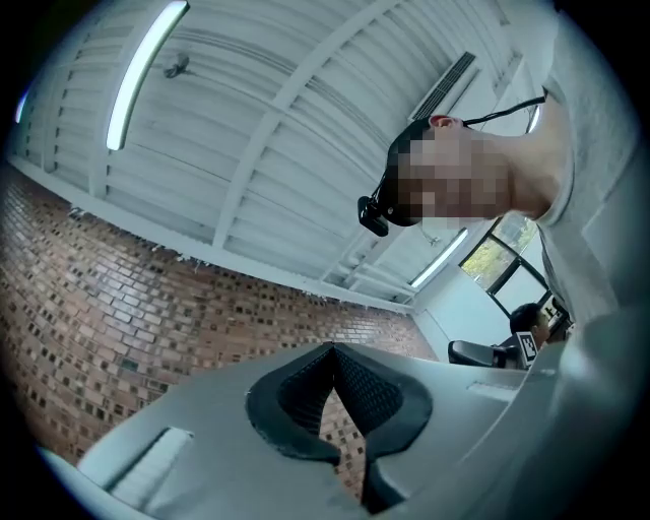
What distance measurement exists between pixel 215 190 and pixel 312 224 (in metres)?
0.99

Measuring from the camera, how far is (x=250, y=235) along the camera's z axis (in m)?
1.47

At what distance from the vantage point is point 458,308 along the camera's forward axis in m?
2.06

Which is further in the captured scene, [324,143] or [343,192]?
[343,192]

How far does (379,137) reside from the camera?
3.756 ft

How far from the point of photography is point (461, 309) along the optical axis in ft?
6.63

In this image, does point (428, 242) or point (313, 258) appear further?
point (428, 242)

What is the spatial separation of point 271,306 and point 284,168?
117.1 cm

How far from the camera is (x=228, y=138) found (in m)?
0.91

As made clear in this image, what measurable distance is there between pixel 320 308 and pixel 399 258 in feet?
4.86

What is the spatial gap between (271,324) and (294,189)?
1.16 m

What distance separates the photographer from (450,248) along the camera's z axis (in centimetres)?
178.0

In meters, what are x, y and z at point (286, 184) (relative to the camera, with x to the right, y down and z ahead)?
(-0.356, -0.691, 1.269)

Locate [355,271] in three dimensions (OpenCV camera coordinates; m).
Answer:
(0.334, 0.120, 1.725)

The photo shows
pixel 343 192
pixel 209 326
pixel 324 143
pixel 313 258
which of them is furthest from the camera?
pixel 313 258

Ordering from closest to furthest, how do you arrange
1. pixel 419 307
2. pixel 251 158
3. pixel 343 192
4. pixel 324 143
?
1. pixel 251 158
2. pixel 324 143
3. pixel 343 192
4. pixel 419 307

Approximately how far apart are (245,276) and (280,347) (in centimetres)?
66.5

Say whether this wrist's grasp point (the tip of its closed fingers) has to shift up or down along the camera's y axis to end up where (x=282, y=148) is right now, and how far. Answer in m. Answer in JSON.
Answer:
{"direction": "up", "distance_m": 0.985}

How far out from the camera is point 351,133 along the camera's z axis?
43.01 inches

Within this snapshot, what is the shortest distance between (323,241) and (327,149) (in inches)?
36.74

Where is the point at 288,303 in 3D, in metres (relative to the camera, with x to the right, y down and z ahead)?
(-0.333, 0.372, 1.309)

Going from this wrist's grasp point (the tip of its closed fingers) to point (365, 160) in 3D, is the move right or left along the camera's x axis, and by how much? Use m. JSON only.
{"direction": "right", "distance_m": 0.352}

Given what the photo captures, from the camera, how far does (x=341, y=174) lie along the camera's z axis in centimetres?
131.4

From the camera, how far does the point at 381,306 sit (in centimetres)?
221.6

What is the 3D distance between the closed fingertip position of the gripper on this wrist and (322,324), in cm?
134.1

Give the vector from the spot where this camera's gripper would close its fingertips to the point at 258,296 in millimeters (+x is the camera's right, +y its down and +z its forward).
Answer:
(-561, 230, 1060)

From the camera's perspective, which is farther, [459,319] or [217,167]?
[459,319]
